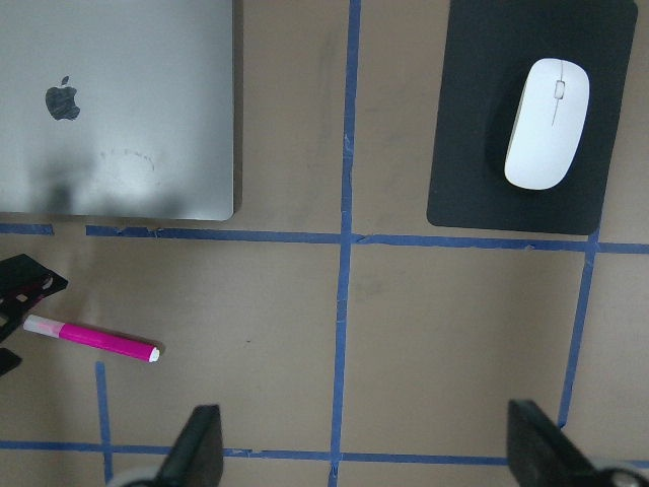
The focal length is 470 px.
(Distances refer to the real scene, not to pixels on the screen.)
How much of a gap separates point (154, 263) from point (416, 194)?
0.262 meters

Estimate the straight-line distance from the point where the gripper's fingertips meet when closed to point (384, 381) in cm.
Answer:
34.1

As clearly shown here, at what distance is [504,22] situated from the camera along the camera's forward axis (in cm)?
40.9

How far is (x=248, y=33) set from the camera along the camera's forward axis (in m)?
0.411

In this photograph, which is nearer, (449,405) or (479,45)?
(479,45)

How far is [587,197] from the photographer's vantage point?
443 millimetres

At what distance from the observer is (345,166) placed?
0.437 metres

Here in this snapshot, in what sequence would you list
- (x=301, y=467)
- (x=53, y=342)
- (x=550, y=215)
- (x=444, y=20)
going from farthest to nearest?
(x=301, y=467)
(x=53, y=342)
(x=550, y=215)
(x=444, y=20)

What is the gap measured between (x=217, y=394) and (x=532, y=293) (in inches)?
13.28

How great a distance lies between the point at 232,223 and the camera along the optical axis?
1.473 ft

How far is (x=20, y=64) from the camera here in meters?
0.410

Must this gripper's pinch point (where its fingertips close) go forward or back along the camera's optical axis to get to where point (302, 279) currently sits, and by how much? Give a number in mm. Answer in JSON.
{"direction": "forward", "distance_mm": 302}

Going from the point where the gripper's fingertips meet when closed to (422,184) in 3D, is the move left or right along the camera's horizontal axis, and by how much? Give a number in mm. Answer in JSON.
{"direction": "right", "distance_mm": 75}

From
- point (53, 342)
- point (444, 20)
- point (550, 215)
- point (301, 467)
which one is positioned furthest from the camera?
point (301, 467)

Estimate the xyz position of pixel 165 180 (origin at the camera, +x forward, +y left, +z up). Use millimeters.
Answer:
(433, 152, 56)

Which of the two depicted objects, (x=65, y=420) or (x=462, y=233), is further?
(x=65, y=420)

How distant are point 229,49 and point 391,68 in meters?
0.144

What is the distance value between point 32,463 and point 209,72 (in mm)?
458

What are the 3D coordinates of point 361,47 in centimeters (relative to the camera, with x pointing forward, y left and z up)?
(41.4, -2.7, 17.1)

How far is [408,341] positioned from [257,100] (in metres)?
0.276

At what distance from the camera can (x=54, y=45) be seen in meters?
0.407

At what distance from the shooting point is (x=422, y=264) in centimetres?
45.8

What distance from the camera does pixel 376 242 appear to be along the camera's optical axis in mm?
453

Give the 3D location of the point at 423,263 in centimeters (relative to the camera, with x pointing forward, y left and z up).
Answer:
(45.8, -9.1, -2.2)

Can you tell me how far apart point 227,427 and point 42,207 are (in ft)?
0.942

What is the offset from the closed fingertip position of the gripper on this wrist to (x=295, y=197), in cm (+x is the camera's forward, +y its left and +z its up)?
(28.4, 4.4, 10.1)

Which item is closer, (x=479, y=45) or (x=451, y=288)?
(x=479, y=45)
